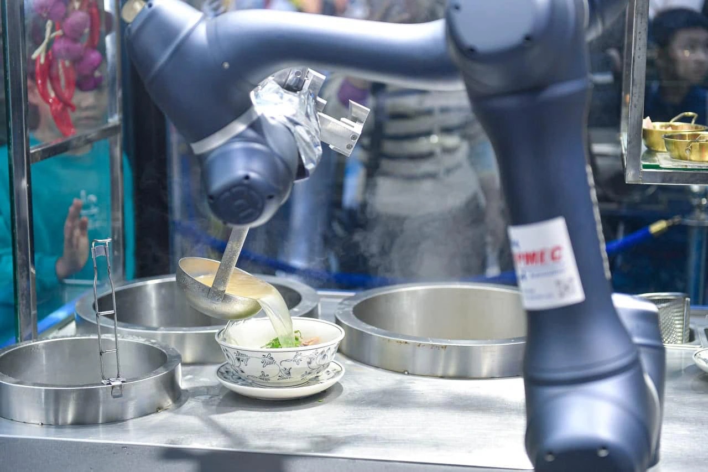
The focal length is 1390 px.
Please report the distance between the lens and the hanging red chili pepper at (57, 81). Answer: About 223.2 centimeters.
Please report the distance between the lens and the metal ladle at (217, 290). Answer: About 181.9 centimeters.
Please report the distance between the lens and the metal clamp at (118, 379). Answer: About 185.8 centimeters.
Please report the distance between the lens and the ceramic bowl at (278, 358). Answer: About 188.9 centimeters.
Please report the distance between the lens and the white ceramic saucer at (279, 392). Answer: About 190.5 centimeters.
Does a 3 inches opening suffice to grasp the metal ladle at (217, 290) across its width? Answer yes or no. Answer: No.
